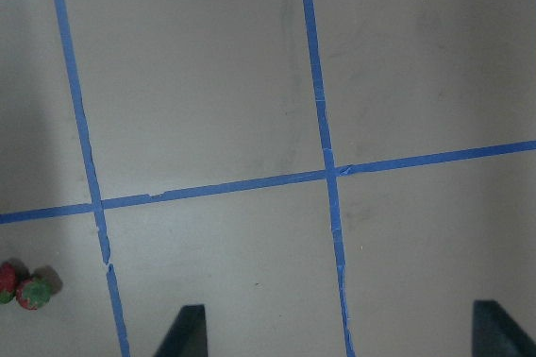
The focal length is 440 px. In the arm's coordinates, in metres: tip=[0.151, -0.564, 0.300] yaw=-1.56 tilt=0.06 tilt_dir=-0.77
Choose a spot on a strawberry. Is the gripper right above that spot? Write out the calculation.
Strawberry: at (7, 271)
Where the gripper would land: (306, 192)
Gap right in the image ~ -0.308 m
Gap up in the image ~ -0.071 m
Image right, in the arm's axes = (cos(yaw), sin(yaw)) = (cos(-1.56), sin(-1.56)) = (0.011, -1.000)
Image up, in the arm's axes = (-sin(yaw), cos(yaw)) = (1.000, 0.011)
Move = gap right * image right + gap up * image up = -0.308 * (0.011, -1.000) + (-0.071) * (1.000, 0.011) = (-0.074, 0.307) m
New position = tip + move = (0.151, -0.564) + (-0.074, 0.307) = (0.077, -0.257) m
Distance to move = sqrt((-0.074)**2 + 0.307**2) = 0.316 m
Lined up (within 0.02 m)? 0.316 >= 0.02, so no
